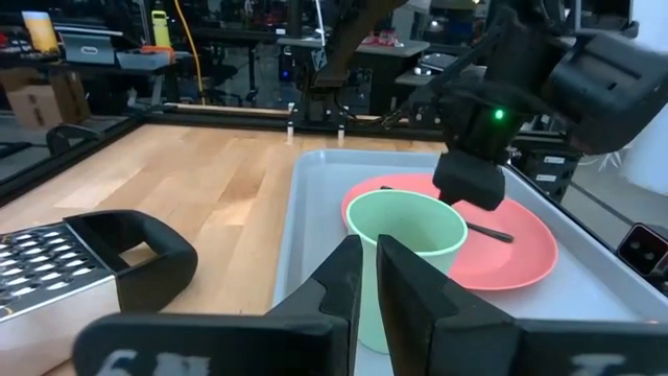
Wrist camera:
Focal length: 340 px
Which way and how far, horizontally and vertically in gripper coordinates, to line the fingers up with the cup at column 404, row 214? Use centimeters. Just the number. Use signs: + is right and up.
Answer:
4.3, -5.3
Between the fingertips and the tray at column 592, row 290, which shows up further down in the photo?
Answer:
the tray at column 592, row 290
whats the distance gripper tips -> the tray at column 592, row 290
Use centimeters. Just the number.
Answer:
36.4
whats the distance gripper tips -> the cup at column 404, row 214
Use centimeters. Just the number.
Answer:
16.4
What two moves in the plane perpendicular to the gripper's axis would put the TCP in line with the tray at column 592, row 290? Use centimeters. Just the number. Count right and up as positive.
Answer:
25.8, -16.3
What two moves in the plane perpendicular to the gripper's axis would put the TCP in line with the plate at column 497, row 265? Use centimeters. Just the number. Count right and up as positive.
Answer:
16.6, -14.9
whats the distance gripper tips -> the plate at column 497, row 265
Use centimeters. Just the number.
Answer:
31.7
